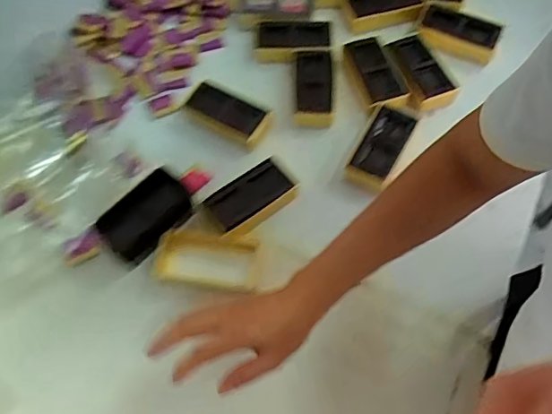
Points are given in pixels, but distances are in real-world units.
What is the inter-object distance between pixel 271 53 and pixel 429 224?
0.37 metres

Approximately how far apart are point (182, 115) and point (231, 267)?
0.22 metres

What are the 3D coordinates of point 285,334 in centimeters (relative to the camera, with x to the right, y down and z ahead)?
(0.8, 10.9, 43.7)

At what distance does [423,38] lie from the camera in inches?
28.28

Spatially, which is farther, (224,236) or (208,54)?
(208,54)

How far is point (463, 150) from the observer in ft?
1.48

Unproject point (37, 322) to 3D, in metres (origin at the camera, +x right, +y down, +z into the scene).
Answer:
(-0.262, 0.126, 0.559)

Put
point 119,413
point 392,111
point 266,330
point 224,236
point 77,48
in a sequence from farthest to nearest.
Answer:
point 77,48 > point 392,111 > point 224,236 > point 119,413 > point 266,330

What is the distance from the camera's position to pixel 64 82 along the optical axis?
713 millimetres

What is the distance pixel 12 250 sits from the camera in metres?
0.62

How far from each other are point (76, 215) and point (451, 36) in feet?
1.86

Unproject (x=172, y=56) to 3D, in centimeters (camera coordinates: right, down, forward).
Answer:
(-15.3, -22.3, 75.5)

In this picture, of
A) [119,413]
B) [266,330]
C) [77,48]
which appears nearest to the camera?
[266,330]

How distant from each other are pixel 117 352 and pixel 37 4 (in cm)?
77.6

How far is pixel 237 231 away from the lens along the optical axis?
1.973 feet

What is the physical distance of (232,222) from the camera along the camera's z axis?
60.0 centimetres

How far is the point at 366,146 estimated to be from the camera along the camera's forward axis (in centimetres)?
65.4

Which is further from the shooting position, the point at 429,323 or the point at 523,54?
the point at 523,54

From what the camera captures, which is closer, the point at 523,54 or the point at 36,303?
the point at 36,303

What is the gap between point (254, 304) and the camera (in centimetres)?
44.0

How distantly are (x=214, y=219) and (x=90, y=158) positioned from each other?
0.19 metres

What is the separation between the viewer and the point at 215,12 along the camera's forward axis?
0.78m

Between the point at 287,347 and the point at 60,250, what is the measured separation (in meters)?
0.33
